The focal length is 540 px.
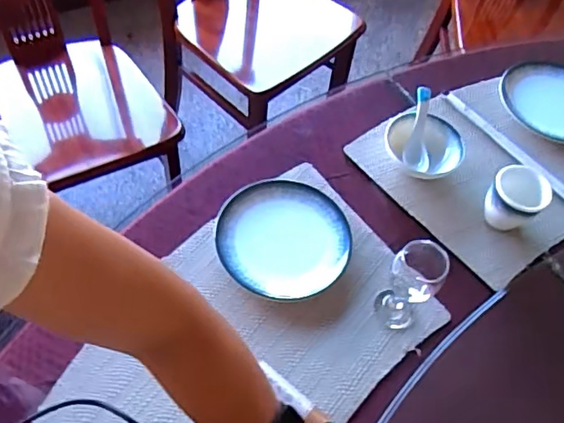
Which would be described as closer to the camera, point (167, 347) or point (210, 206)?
point (167, 347)

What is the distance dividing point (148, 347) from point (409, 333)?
391mm

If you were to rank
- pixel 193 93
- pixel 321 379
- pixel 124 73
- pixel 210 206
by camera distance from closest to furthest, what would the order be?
pixel 321 379 < pixel 210 206 < pixel 124 73 < pixel 193 93

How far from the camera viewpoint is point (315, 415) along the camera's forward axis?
612mm

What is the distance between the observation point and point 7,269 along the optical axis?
28.9 centimetres

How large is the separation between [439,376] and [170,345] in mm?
532

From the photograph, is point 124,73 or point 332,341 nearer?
point 332,341

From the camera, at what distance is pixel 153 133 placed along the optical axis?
5.166ft

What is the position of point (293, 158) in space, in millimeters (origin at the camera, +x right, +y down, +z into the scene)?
(17, -79, 810)

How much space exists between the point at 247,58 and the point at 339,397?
1228 millimetres

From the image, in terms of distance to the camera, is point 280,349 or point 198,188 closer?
point 280,349

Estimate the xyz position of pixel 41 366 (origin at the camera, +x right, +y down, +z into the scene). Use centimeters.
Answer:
(-27.8, 17.9, 61.8)

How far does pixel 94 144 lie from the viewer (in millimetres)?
1716

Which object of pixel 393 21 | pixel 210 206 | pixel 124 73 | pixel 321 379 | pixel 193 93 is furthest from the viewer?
pixel 393 21

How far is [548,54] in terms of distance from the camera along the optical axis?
98.9 centimetres

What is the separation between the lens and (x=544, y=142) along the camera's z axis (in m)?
0.89

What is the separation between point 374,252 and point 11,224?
1.746ft

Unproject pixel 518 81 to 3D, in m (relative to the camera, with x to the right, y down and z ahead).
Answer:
(0.401, -0.220, 0.935)

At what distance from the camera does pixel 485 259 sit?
75.4 cm

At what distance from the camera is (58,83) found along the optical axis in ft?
4.73

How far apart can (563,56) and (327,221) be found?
59.6 centimetres

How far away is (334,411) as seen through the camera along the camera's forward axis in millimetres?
623

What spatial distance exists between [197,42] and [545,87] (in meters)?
0.93
